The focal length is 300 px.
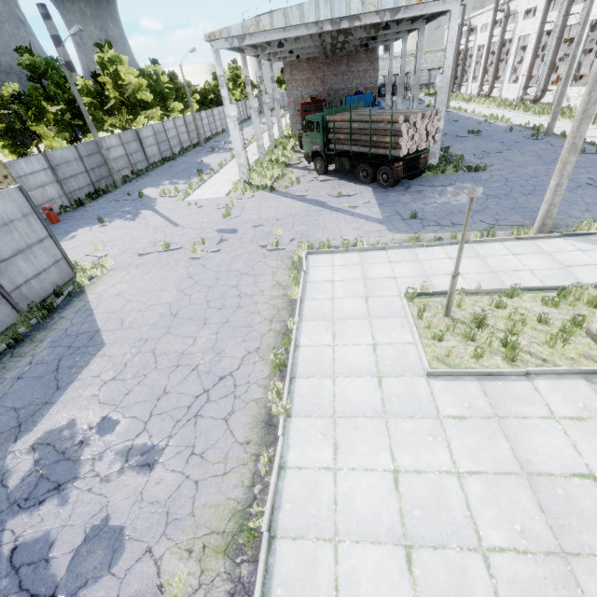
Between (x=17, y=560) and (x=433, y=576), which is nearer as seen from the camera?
(x=433, y=576)

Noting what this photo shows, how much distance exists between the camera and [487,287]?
8500 millimetres

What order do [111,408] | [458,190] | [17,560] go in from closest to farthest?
[17,560], [111,408], [458,190]

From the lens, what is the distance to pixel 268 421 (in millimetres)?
6098

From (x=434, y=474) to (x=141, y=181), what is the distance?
3069 centimetres

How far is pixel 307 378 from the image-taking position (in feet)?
22.5

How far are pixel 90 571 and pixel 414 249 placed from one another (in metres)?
11.5

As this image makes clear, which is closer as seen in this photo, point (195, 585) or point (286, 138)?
point (195, 585)

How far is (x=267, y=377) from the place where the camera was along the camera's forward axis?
7.02 metres

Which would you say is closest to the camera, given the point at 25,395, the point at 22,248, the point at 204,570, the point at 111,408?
the point at 204,570

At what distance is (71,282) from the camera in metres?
12.3

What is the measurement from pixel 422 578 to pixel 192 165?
33865 millimetres

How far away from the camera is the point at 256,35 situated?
54.9 ft

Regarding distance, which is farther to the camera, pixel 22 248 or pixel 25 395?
pixel 22 248

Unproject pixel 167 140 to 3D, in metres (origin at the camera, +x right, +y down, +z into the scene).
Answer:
(-15.72, -18.97, 35.81)

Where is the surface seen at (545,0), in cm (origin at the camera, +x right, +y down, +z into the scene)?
(2808, -3392, 3397)

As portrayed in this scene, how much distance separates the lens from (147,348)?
837cm

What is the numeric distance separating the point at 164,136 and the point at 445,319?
39.0 metres

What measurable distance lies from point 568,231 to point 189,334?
13.5 metres

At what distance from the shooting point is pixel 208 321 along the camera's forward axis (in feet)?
29.7

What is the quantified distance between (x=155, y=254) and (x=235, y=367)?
8.76 meters

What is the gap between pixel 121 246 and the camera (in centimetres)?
1479

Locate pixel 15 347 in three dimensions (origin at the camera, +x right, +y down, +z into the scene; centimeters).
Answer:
(-868, 150, 915)
